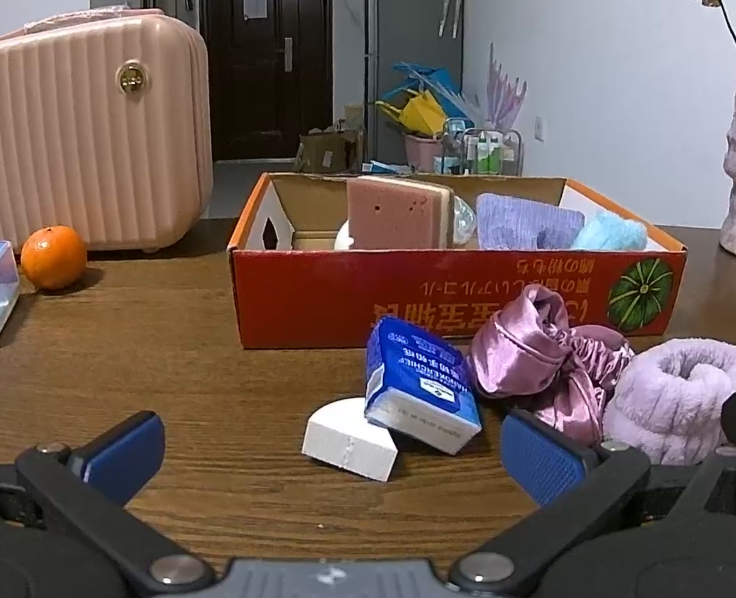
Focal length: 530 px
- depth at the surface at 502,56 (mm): 2116
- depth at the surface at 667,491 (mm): 83
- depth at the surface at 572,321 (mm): 354
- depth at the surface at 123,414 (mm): 275
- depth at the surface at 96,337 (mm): 350
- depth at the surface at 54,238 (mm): 404
